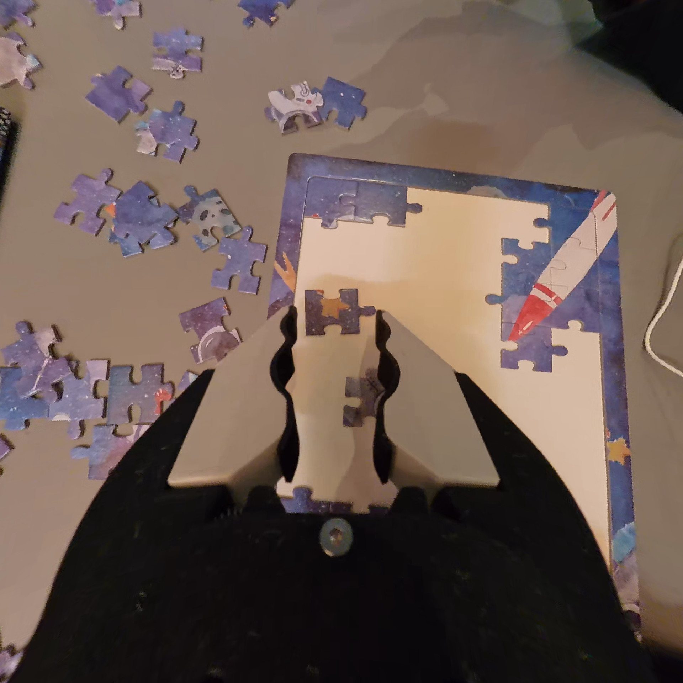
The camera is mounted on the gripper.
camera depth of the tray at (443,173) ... 18.7 centimetres.
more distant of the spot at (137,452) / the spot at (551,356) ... The spot at (551,356).
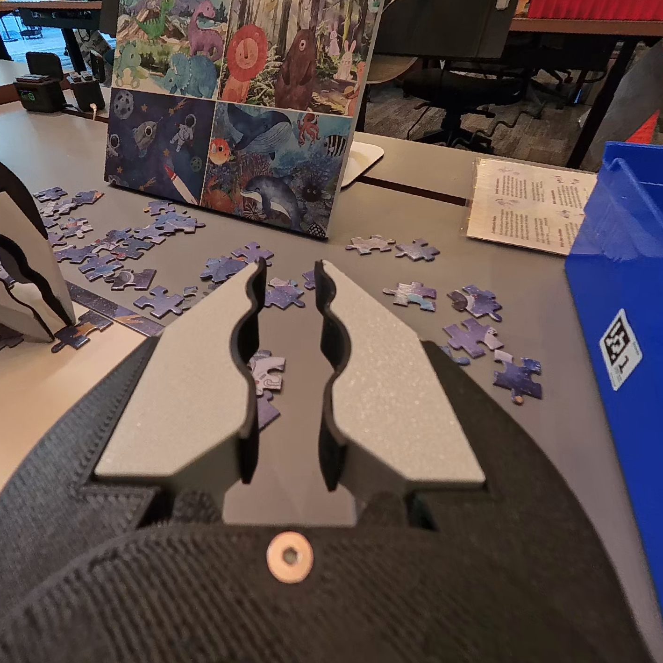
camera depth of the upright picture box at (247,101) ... 35.1 centimetres.
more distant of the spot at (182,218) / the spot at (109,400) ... The spot at (182,218).
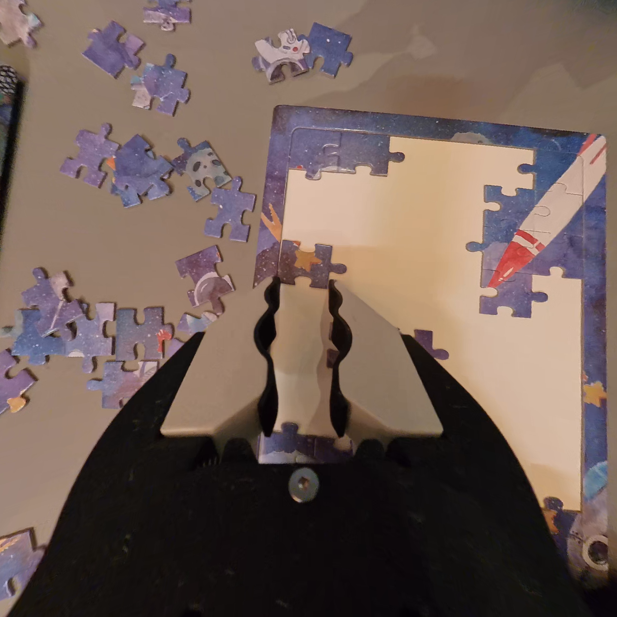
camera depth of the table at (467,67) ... 17.3 centimetres.
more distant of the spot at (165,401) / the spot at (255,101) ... The spot at (255,101).
